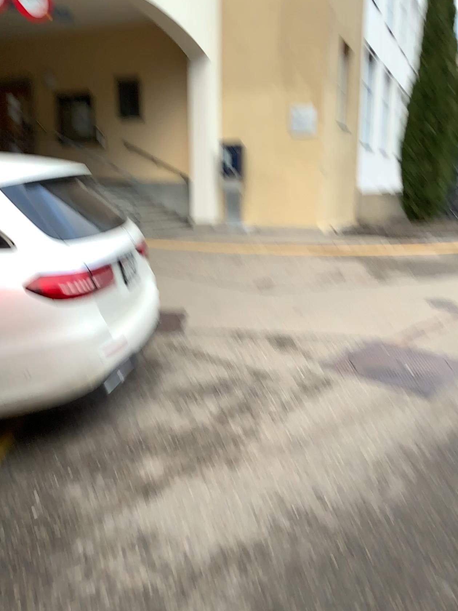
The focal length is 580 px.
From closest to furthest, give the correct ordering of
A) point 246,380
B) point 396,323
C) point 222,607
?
point 222,607 < point 246,380 < point 396,323

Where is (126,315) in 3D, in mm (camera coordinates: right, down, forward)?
(-541, 53, 3076)

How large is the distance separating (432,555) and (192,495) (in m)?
0.99

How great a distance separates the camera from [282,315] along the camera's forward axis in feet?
16.1

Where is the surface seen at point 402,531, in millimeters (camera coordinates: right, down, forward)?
(678, 882, 2280)

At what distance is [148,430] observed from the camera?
311cm

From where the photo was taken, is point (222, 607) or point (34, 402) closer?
point (222, 607)

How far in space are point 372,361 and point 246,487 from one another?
1.75 metres

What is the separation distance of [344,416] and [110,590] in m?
1.77

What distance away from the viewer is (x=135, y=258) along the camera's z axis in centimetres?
344

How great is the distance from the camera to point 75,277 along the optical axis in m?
2.69

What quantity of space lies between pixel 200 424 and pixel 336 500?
0.95 metres

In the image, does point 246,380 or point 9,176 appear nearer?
point 9,176

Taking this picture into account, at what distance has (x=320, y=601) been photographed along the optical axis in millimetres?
1948

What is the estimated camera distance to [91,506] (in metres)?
2.47

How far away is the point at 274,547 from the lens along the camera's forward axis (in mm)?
2210

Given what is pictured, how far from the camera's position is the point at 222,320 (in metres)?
4.81

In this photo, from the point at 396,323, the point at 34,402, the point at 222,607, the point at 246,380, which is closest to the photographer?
the point at 222,607

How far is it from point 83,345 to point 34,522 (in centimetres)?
76

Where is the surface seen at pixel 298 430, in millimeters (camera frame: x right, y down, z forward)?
(379, 678, 3168)

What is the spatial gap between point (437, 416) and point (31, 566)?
2.31 metres

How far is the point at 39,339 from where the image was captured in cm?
259
